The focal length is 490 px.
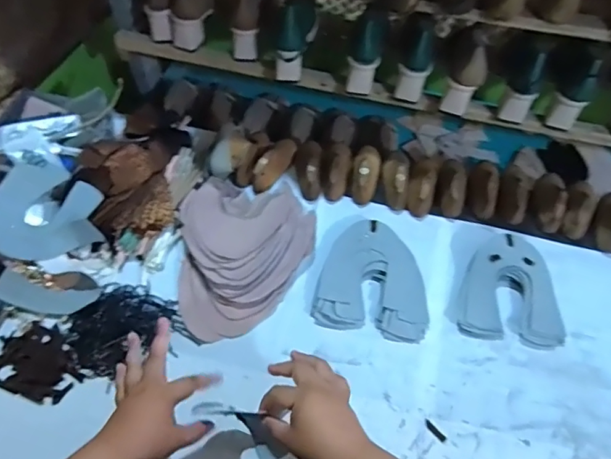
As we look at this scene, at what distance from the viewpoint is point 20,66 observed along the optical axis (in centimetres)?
105.2

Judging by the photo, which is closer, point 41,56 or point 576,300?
point 576,300

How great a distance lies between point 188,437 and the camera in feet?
1.801

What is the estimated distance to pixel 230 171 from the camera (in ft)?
2.907

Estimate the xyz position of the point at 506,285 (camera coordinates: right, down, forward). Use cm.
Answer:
(33.4, 9.5, 82.7)

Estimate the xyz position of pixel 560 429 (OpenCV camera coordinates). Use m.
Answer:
(0.366, 0.289, 0.707)

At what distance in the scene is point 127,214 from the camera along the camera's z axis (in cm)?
82.2

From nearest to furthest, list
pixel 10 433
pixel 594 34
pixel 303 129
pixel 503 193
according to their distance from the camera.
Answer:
pixel 10 433 < pixel 594 34 < pixel 503 193 < pixel 303 129

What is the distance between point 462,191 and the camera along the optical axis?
900 mm

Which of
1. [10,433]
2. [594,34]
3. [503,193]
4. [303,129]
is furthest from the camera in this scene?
[303,129]

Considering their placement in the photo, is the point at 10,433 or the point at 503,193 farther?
the point at 503,193

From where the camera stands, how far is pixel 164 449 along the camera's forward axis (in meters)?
0.527

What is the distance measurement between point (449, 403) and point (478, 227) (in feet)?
1.078

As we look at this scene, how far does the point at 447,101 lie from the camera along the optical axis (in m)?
0.902

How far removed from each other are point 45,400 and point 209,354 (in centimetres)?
24.2

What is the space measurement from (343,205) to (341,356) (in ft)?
0.959

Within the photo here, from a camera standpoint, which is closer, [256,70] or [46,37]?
[256,70]

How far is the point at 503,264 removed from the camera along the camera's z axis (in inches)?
31.95

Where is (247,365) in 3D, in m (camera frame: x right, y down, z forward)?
(-0.089, 0.210, 0.746)

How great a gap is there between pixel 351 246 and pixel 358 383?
0.233 m

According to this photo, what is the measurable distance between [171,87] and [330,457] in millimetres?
890

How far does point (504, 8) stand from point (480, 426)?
607 millimetres

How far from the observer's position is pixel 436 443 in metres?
0.687
